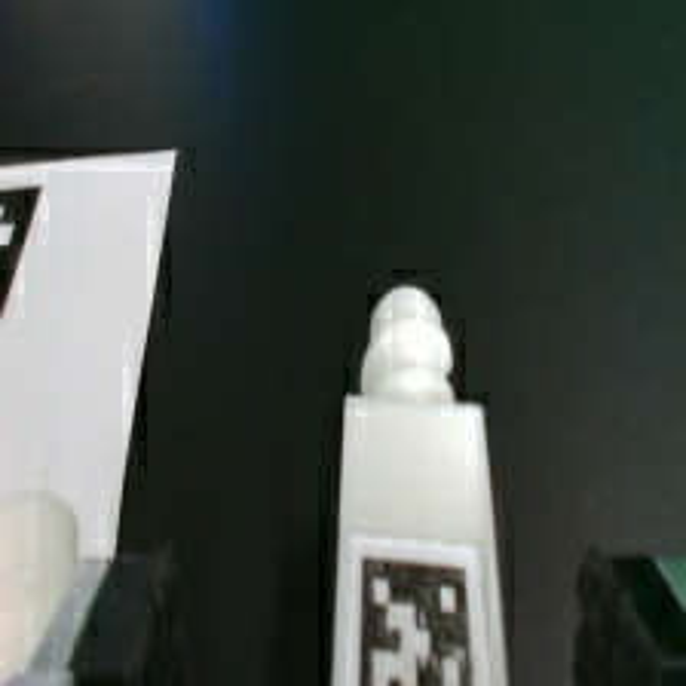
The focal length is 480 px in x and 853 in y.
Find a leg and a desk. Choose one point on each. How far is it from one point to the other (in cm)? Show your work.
Leg: pixel (414, 506), depth ~ 9.6 cm
Desk: pixel (261, 369), depth ~ 15.2 cm
Difference across the image ~ 4.3 cm
Depth difference = 15.2 - 9.6 = 5.6 cm
Straight-line distance = sqrt(difference across the image**2 + depth difference**2) = sqrt(4.3**2 + 5.6**2) = 7.1 cm
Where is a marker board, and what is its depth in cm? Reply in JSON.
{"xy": [78, 307], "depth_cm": 16.3}
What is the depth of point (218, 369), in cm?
15.2
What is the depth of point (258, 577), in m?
0.125
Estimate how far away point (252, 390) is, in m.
0.149
